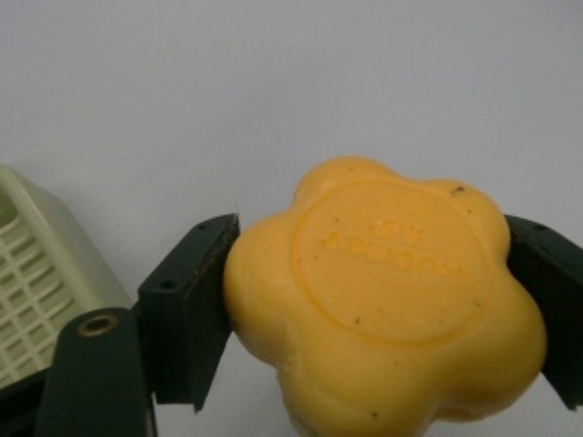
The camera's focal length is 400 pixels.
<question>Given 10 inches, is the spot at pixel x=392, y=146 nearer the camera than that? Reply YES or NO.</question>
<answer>YES</answer>
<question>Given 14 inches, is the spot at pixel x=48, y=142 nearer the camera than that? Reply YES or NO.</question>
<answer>YES</answer>
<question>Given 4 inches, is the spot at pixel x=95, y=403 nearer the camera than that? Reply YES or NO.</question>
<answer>YES</answer>
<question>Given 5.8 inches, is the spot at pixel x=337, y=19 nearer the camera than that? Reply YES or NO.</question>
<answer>NO</answer>
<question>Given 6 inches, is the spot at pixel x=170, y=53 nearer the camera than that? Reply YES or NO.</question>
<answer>NO</answer>
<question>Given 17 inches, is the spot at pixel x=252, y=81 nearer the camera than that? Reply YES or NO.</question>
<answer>YES</answer>
